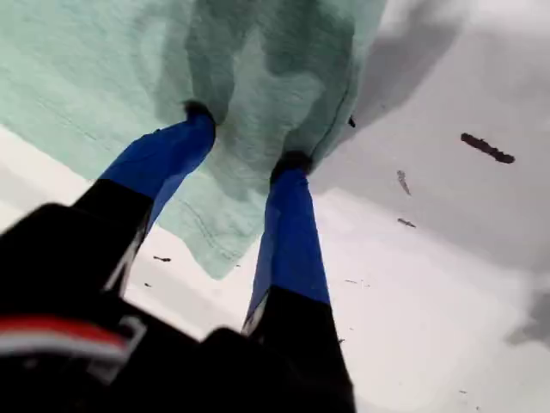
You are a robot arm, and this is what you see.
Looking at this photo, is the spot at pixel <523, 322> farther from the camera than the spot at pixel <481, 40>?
yes
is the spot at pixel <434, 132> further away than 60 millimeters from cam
yes
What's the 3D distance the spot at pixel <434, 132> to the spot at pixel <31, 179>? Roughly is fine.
Around 223 millimeters, point to point.
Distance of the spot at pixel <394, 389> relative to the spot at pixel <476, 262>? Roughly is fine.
They're about 108 millimeters apart.
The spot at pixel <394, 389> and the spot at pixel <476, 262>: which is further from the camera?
The spot at pixel <394, 389>, by depth.
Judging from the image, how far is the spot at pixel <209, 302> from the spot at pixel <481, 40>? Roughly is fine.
Roughly 195 millimeters.
